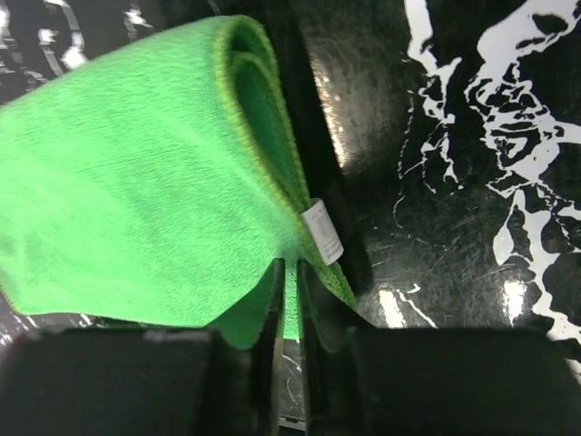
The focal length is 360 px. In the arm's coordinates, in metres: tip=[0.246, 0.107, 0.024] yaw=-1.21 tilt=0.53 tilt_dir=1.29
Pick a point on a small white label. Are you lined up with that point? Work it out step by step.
Small white label: at (318, 220)
Spot straight below the gripper: (292, 264)
Gap right in the picture ~ 0.008 m
Gap up in the picture ~ 0.022 m
Picture right, in the arm's axes = (cos(yaw), sin(yaw)) = (cos(-1.21), sin(-1.21)) = (0.353, -0.936)
Picture up, in the arm's axes = (-sin(yaw), cos(yaw)) = (0.936, 0.353)
Move = gap right * picture right + gap up * picture up = 0.008 * (0.353, -0.936) + 0.022 * (0.936, 0.353) = (0.023, 0.000) m
Target = tip + move = (0.246, 0.107) + (0.023, 0.000) = (0.269, 0.107) m
Length of the move = sqrt(0.023**2 + 0.000**2) = 0.023 m
Lined up (within 0.02 m)? 0.023 >= 0.02, so no
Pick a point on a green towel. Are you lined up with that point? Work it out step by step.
Green towel: at (154, 191)
Spot straight below the gripper: (292, 264)
Gap right in the picture ~ -0.067 m
Gap up in the picture ~ 0.023 m
Picture right, in the arm's axes = (cos(yaw), sin(yaw)) = (cos(-1.21), sin(-1.21)) = (0.353, -0.936)
Picture up, in the arm's axes = (-sin(yaw), cos(yaw)) = (0.936, 0.353)
Move = gap right * picture right + gap up * picture up = -0.067 * (0.353, -0.936) + 0.023 * (0.936, 0.353) = (-0.002, 0.071) m
Target = tip + move = (0.246, 0.107) + (-0.002, 0.071) = (0.244, 0.178) m
Length of the move = sqrt((-0.002)**2 + 0.071**2) = 0.071 m
Lined up (within 0.02 m)? 0.071 >= 0.02, so no
